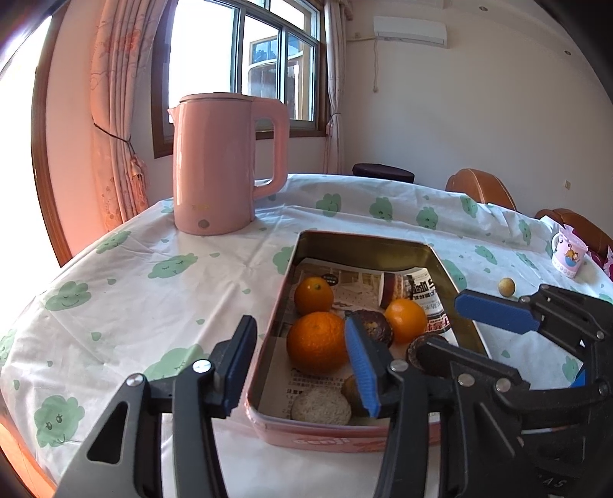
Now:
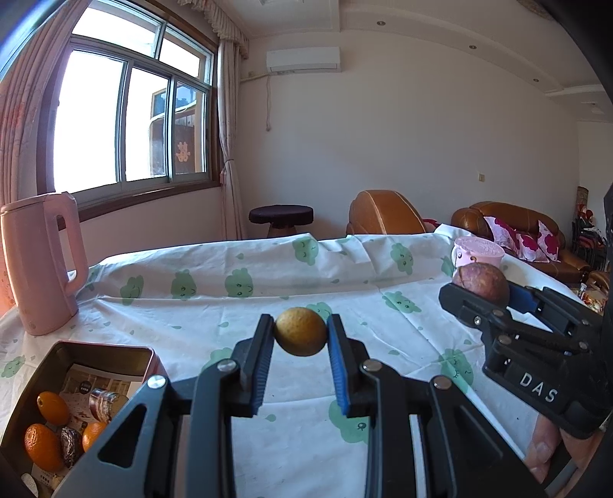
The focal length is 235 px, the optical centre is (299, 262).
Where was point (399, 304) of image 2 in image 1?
[526, 261]
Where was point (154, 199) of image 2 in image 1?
[268, 138]
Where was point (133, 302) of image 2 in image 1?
[336, 214]
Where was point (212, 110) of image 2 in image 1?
[320, 64]
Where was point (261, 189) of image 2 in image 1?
[363, 147]
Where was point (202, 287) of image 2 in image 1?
[398, 214]
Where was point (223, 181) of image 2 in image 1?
[329, 132]
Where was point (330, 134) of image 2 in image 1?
[435, 107]
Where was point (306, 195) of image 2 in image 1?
[405, 160]
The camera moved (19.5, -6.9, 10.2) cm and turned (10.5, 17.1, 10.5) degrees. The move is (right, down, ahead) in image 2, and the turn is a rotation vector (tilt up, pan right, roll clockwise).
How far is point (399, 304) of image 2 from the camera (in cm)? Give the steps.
Match in image 1: (526, 261)
Lens distortion: too large to triangulate
Depth ≈ 31.8 cm
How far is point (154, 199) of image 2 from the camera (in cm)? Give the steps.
Match in image 1: (268, 138)
Lens distortion: too large to triangulate
Depth ≈ 130.6 cm
